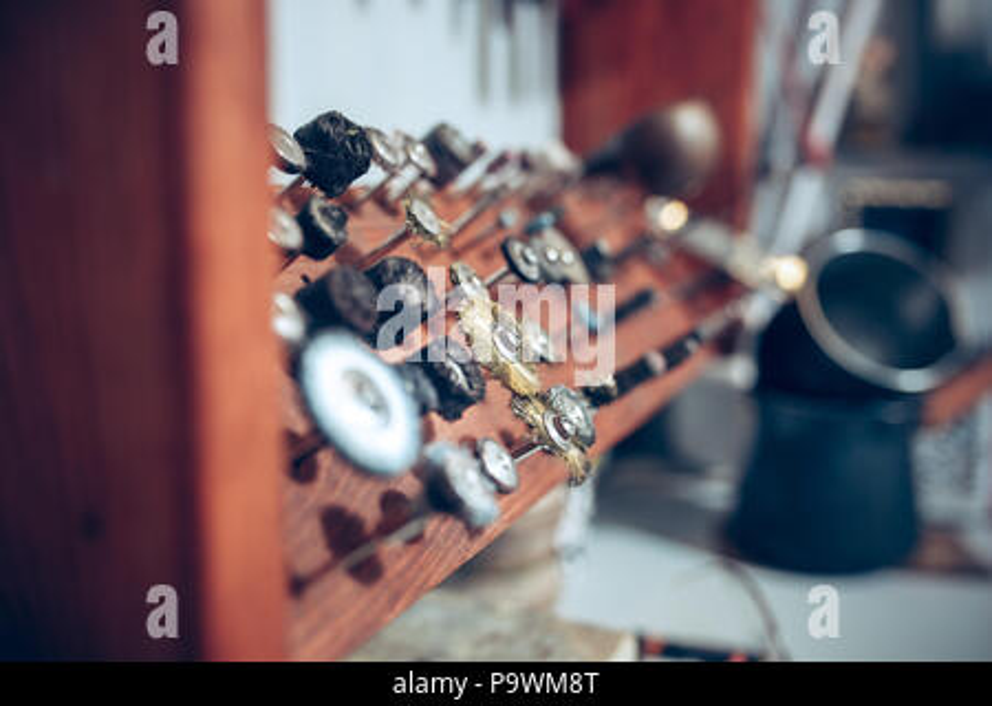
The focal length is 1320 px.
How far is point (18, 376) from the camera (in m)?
0.163
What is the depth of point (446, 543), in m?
0.187
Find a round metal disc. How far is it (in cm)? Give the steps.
Location: (360, 404)
Endpoints: (311, 338), (406, 468)
Size in the image = sqrt((406 - 311)^2 + (468 - 338)^2) = 161 px
Real size ≈ 2.1 cm
Depth = focal length * real size / size in the image = 1320 * 2.1 / 161 = 17.2 cm
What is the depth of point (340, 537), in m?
0.175
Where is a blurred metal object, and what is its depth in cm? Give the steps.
Location: (664, 151)
Endpoints: (587, 170), (719, 135)
Size in the image = sqrt((719 - 587)^2 + (170 - 135)^2) = 137 px
Real size ≈ 3.8 cm
Depth = focal length * real size / size in the image = 1320 * 3.8 / 137 = 36.6 cm
